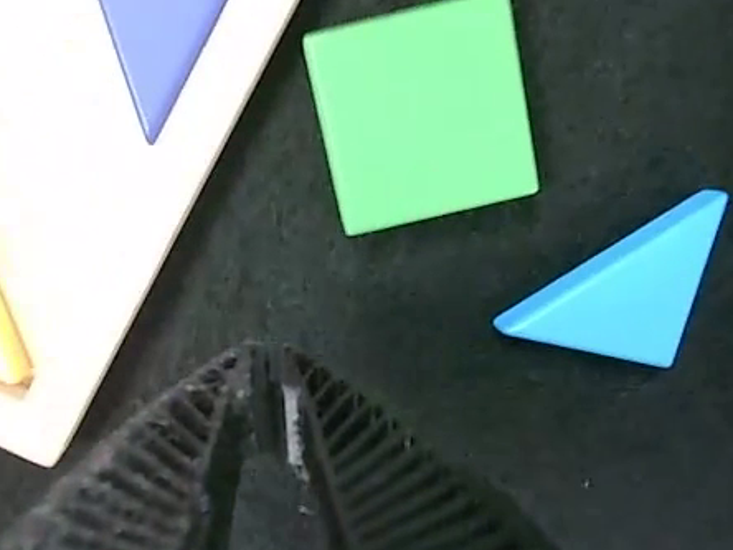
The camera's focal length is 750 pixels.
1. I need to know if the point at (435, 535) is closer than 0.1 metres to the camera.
yes
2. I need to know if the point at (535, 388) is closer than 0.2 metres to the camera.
yes
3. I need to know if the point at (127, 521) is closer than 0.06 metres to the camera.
no
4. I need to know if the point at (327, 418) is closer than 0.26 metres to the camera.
yes
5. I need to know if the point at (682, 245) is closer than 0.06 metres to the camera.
no
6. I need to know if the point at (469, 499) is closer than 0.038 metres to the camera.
no
